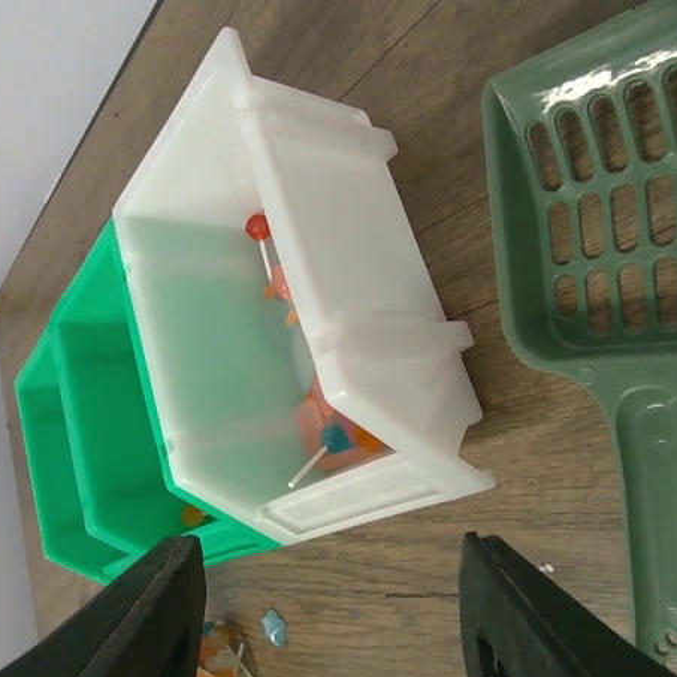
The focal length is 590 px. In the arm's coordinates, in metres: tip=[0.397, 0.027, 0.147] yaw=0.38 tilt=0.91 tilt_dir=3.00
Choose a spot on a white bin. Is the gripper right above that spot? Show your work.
White bin: at (250, 145)
Spot straight below the gripper: (618, 468)
Gap right in the image ≈ -0.100 m
Gap up in the image ≈ 0.105 m
Image right, in the arm's axes = (cos(yaw), sin(yaw)) = (cos(0.38), sin(0.38)) = (0.929, 0.371)
Image up, in the arm's axes = (-sin(yaw), cos(yaw)) = (-0.371, 0.929)
Move = gap right · image right + gap up · image up = -0.100 · (0.929, 0.371) + 0.105 · (-0.371, 0.929) = (-0.132, 0.060) m
New position = tip + move = (0.397, 0.027) + (-0.132, 0.060) = (0.265, 0.087) m
Length of the move = √((-0.132)² + 0.060²) = 0.145 m
Lined up (within 0.02 m)? 0.145 ≥ 0.02, so no
